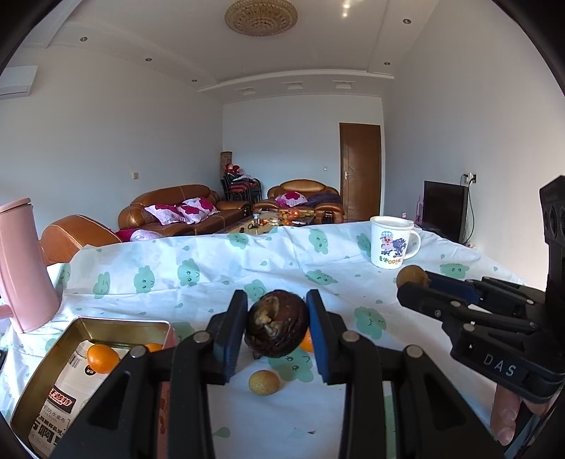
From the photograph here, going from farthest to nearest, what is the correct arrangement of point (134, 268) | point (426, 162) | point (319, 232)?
point (426, 162) > point (319, 232) > point (134, 268)

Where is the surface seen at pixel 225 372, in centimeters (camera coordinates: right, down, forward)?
(-1.9, 4.7, 6.6)

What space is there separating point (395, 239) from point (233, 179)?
4134mm

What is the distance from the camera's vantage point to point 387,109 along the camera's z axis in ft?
10.590

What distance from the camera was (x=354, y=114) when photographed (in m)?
3.690

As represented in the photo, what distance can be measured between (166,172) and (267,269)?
3267 millimetres

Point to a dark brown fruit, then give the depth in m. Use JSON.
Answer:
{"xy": [276, 330], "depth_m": 0.098}

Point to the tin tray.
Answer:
(46, 381)

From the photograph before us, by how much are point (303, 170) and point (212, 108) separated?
2.438m

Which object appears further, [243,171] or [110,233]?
[243,171]

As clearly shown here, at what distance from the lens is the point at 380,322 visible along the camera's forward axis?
0.799ft

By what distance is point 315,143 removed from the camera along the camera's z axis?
405.6 cm

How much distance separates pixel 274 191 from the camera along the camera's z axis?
410.8cm

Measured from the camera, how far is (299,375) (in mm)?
185

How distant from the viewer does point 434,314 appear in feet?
0.340

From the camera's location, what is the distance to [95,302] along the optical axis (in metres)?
0.271

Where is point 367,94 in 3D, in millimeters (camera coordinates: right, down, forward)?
(1893, -3062, 3429)

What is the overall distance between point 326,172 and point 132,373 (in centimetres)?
448.9

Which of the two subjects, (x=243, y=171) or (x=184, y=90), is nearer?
(x=184, y=90)

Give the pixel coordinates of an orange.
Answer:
(102,358)
